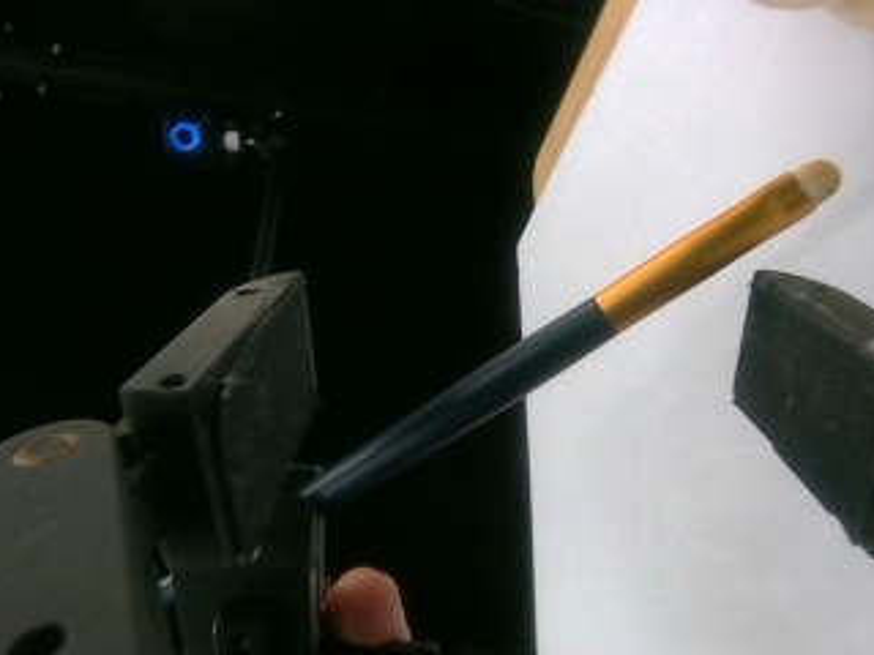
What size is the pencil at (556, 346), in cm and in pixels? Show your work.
True size ≈ 9.9 cm
Opposite edges: (313, 503), (834, 168)
Apparent size = √((834 - 313)² + (503 - 168)²) = 619 px
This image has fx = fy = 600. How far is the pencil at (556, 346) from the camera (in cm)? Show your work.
Distance = focal length · true size / apparent size = 600 · 9.9 / 619 = 9.6 cm
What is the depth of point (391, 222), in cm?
145.2
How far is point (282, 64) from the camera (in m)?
1.341
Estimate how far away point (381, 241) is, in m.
1.422
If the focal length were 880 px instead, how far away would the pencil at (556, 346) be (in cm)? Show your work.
Distance = focal length · true size / apparent size = 880 · 9.9 / 619 = 14.1 cm
